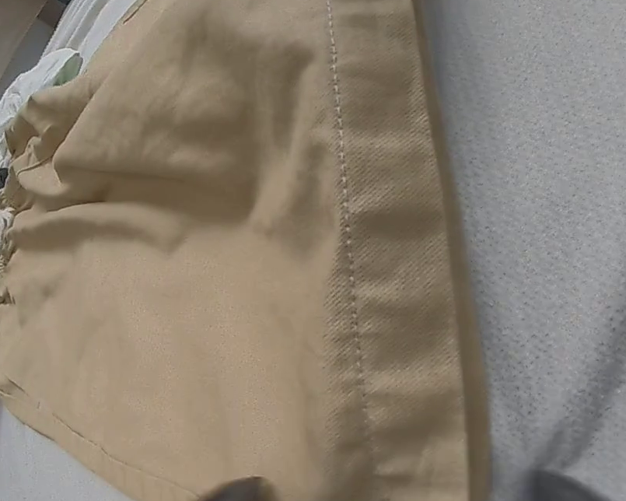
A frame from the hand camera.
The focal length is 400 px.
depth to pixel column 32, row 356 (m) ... 0.272
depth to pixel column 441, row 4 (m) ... 0.104
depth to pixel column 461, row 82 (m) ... 0.091
